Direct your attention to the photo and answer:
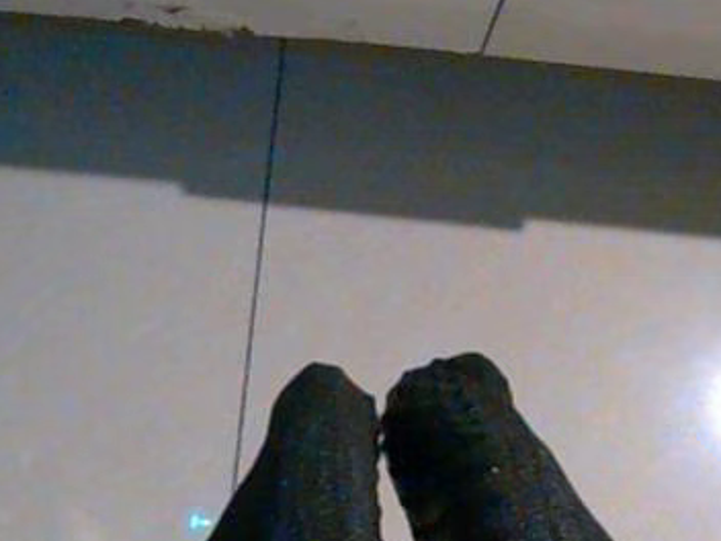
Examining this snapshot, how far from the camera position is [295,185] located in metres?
0.664

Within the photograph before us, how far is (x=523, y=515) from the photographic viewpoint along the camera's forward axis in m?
0.068

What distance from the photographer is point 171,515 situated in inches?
23.48

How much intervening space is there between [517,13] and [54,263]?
0.395m

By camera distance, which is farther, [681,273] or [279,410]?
[681,273]

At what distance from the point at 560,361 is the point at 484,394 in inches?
22.91

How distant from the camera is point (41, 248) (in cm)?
64.7

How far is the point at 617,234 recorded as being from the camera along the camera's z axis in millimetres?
671

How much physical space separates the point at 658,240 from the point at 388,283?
0.222 m

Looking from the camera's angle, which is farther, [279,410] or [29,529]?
[29,529]

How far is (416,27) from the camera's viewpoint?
2.067ft

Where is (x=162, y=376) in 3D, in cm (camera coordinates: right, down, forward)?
(-15.3, 8.2, 62.5)

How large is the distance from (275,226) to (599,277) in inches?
10.23

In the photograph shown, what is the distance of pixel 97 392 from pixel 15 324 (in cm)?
8.5

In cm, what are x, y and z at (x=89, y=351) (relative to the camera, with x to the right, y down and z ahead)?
(-21.1, 6.3, 62.8)

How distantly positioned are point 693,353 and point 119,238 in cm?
46.3

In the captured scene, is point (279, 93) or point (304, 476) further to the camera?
point (279, 93)

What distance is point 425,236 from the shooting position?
25.91 inches

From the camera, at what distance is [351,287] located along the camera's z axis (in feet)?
2.122

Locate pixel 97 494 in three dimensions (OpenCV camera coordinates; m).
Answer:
(-0.198, 0.168, 0.599)

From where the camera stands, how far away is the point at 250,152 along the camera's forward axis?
0.669 m
